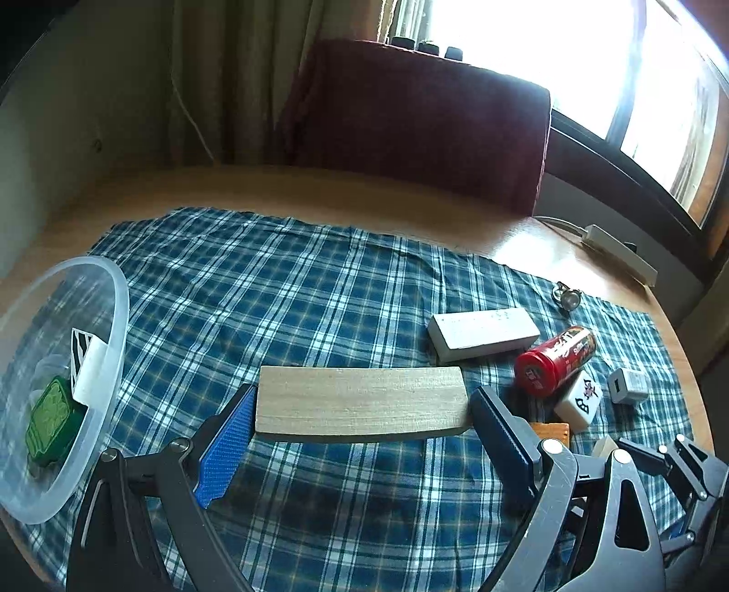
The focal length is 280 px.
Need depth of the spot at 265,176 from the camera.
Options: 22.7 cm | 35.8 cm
35.8 cm

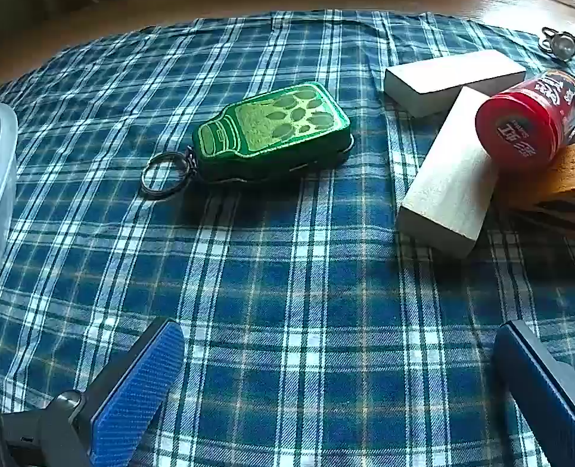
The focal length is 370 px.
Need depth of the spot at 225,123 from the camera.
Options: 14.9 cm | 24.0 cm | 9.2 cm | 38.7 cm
14.9 cm

